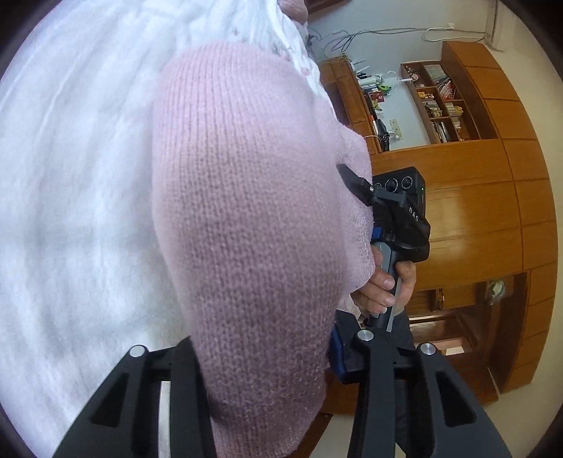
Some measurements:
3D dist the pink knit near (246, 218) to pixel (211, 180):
17 millimeters
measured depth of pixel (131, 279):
98 millimeters
